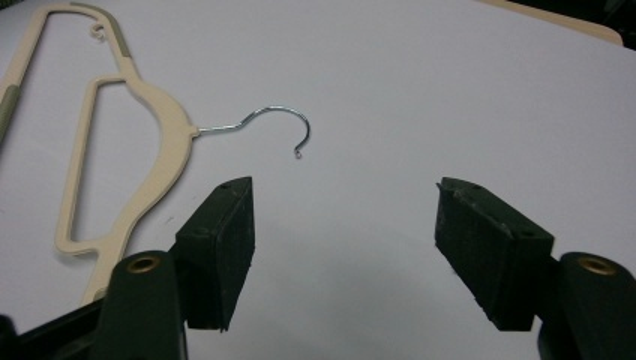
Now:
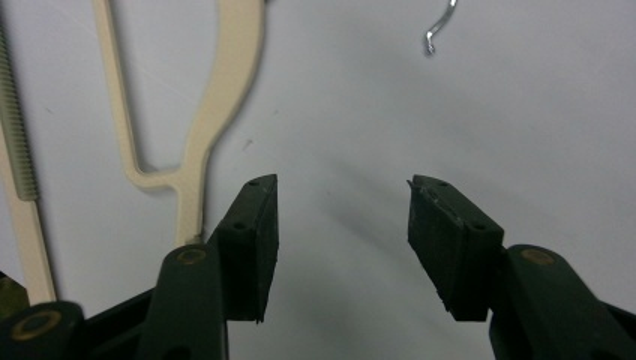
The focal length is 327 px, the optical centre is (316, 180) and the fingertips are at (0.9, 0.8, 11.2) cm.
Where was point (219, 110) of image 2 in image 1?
[150, 196]
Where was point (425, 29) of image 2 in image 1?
[294, 146]
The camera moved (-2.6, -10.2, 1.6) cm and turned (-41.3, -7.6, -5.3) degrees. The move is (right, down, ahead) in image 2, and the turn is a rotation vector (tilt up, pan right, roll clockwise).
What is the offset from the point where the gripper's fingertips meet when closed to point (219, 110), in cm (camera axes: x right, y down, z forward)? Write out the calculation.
In image 1: (150, 196)
Lens distortion: small
With the camera's turn undone = (150, 196) rotated by (41.3, 7.6, 5.3) degrees = (176, -91)
Parallax in y = -91 − 110 = -201 px
Pixels from centre = -91 − 180 = -271 px
Depth = (focal length × move down − pixels from centre × move ahead) ÷ parallax = (327 × (-10.2) − (-271) × 1.6) ÷ (-201) = (-3335.4 − (-433.6)) ÷ (-201) = -2901.8 ÷ (-201) = 14.4 cm
Right of the camera = (x − centre x) × depth ÷ focal length = (219 − 316) × 14.4 ÷ 327 = -4.3 cm
Down from the camera = (y − centre y) × depth ÷ focal length = (110 − 180) × 14.4 ÷ 327 = -3.1 cm
From the fingertips = (right, down, depth) − fingertips = (-4.3, -3.1, 14.4) − (0.9, 0.8, 11.2) = (-5.2, -3.9, 3.2) cm
Would the fingertips close on that exact spot? no
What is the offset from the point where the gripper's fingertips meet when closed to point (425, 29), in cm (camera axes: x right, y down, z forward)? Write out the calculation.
In image 1: (294, 146)
Lens distortion: small
With the camera's turn undone = (294, 146) rotated by (41.3, 7.6, 5.3) degrees = (359, -174)
Parallax in y = -174 − 29 = -203 px
Pixels from centre = -174 − 180 = -354 px
Depth = (focal length × move down − pixels from centre × move ahead) ÷ parallax = (327 × (-10.2) − (-354) × 1.6) ÷ (-203) = (-3335.4 − (-566.4)) ÷ (-203) = -2769 ÷ (-203) = 13.6 cm
Right of the camera = (x − centre x) × depth ÷ focal length = (425 − 316) × 13.6 ÷ 327 = 4.5 cm
Down from the camera = (y − centre y) × depth ÷ focal length = (29 − 180) × 13.6 ÷ 327 = -6.3 cm
From the fingertips = (right, down, depth) − fingertips = (4.5, -6.3, 13.6) − (0.9, 0.8, 11.2) = (3.6, -7.1, 2.4) cm
Would the fingertips close on that exact spot? no
